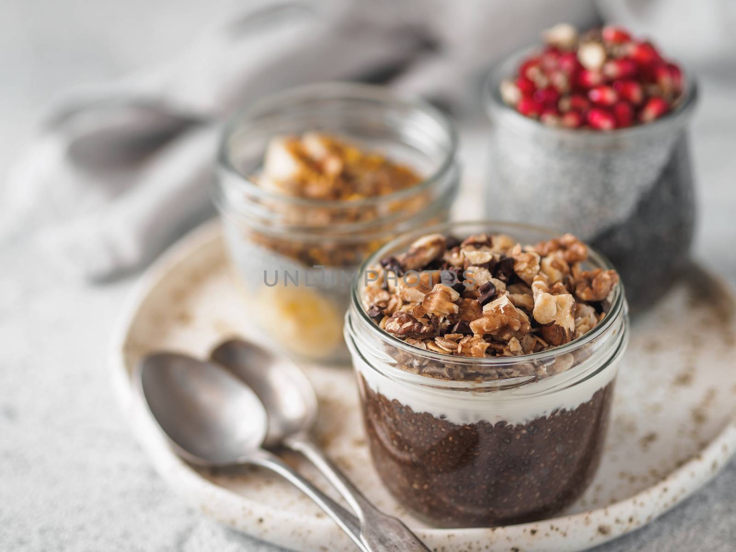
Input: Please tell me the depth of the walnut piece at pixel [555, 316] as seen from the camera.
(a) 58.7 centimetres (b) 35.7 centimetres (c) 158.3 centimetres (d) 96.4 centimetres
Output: b
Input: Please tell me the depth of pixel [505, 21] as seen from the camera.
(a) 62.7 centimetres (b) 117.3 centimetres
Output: a
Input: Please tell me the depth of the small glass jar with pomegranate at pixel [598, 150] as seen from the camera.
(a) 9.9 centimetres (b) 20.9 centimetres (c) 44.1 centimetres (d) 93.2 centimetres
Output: c
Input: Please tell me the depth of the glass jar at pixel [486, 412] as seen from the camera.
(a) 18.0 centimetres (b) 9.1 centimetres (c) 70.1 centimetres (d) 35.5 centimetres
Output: d
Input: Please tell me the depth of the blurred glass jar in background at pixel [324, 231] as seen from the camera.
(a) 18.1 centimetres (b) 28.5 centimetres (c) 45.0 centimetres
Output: c
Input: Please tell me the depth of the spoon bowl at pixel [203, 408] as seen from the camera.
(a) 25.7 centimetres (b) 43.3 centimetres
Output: b
